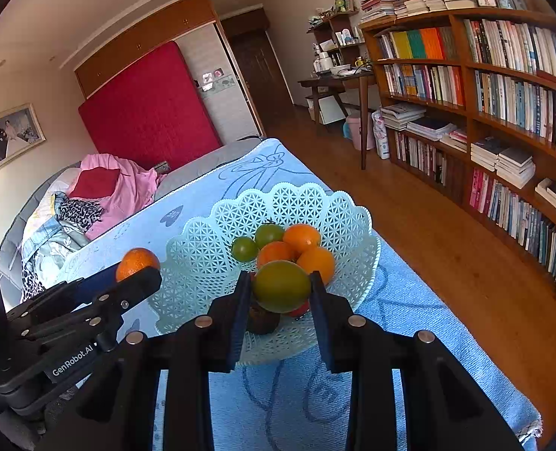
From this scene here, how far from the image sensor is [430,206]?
3.794 ft

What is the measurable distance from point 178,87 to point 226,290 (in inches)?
121.79

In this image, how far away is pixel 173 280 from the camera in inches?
8.60

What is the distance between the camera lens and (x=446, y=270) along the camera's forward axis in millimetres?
821

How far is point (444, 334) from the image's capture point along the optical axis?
131 millimetres

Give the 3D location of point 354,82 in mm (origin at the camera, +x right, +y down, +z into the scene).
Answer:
(544, -1015, 1361)

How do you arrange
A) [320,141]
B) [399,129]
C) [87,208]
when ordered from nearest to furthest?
[87,208]
[399,129]
[320,141]

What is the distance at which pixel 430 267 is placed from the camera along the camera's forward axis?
87.4cm

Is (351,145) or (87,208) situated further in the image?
(351,145)

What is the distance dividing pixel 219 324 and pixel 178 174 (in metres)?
2.260

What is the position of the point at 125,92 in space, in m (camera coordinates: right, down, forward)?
(-2.086, -1.804, 2.263)

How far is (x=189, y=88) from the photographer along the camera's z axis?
243.7 centimetres

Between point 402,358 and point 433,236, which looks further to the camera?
point 433,236

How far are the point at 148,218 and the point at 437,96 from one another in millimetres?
1498

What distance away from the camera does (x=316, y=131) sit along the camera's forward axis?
9.387 ft

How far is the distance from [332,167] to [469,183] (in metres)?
1.167

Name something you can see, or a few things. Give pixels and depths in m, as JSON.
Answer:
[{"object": "green fruit", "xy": [281, 286], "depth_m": 0.109}]

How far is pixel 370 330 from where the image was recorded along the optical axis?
0.070 meters
